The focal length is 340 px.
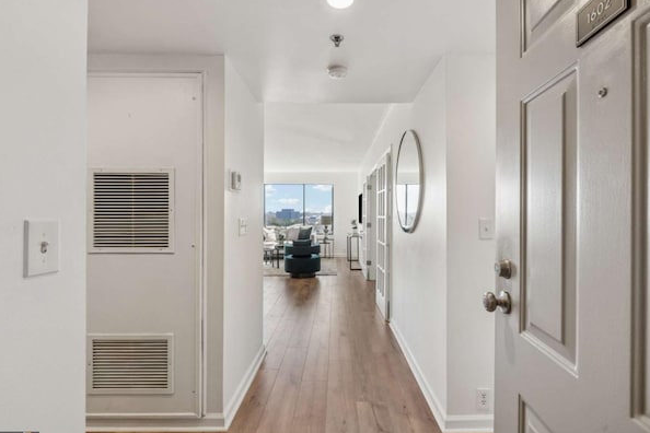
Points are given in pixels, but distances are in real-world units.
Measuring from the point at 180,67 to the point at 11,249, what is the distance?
170 centimetres

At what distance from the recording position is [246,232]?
2.51 metres

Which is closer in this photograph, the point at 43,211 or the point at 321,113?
the point at 43,211

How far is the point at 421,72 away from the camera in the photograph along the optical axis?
7.36 feet

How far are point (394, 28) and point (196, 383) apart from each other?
2.24 m

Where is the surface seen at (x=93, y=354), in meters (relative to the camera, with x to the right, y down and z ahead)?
(-1.37, 0.82, 1.96)

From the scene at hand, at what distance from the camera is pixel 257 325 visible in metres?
2.85

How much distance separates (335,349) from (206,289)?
1.60 meters

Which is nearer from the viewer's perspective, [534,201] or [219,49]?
[534,201]

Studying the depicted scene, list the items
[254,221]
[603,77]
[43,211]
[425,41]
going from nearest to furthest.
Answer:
[603,77], [43,211], [425,41], [254,221]

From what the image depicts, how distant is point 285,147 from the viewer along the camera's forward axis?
20.2ft

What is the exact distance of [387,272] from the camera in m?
4.04

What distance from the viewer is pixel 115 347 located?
196 centimetres

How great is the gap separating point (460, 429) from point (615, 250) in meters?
1.86

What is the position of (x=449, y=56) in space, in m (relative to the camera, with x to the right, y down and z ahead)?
(0.72, -0.93, 1.99)

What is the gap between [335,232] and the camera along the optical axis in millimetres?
9946

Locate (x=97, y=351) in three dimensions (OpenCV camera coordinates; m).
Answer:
(-1.35, 0.80, 1.97)

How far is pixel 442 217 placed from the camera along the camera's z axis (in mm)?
2055

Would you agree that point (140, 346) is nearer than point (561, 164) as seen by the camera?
No

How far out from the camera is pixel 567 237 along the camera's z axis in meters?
0.68

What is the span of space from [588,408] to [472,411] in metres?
1.64

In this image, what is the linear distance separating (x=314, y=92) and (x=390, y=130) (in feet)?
5.35

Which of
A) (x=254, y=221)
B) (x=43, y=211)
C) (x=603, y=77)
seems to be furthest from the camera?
(x=254, y=221)
